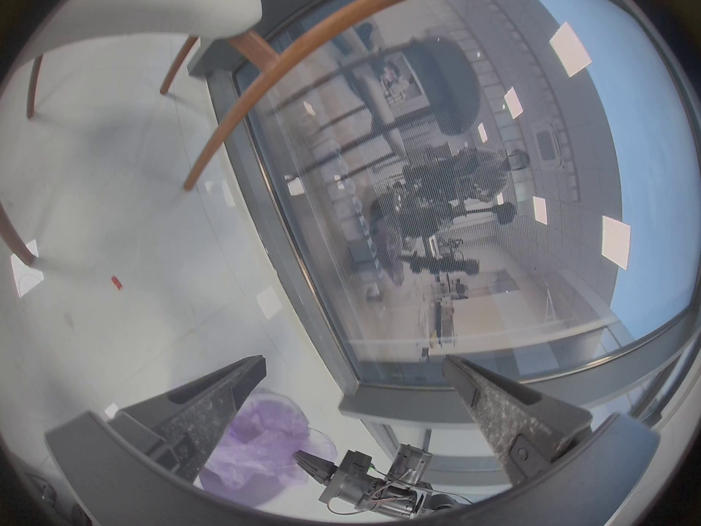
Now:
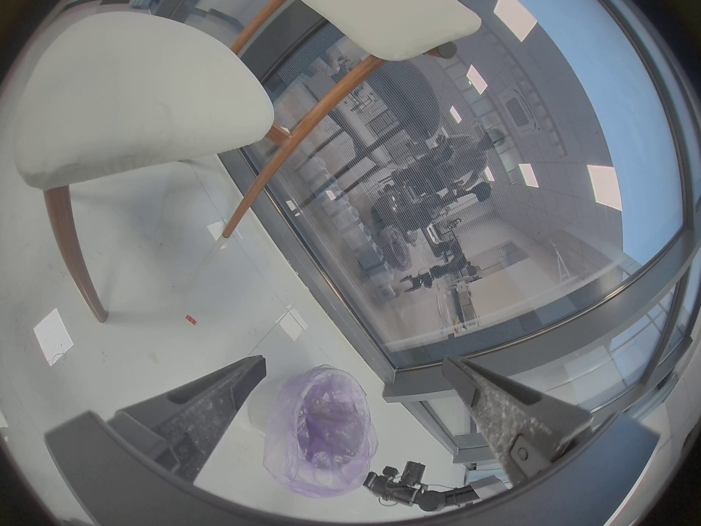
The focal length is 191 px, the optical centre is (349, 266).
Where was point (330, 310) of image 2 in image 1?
[296, 304]
